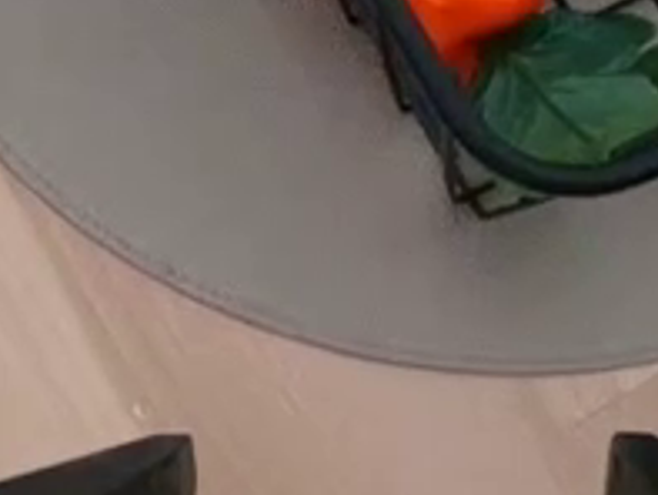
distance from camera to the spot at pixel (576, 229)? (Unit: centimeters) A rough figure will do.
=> 29 cm
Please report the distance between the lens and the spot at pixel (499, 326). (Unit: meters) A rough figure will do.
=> 0.29 m
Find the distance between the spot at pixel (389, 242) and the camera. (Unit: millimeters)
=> 289 mm
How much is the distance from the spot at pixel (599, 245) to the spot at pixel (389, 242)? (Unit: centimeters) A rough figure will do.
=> 6 cm
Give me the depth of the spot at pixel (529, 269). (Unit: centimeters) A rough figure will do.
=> 29 cm
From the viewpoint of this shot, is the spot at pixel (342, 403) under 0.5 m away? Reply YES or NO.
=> YES
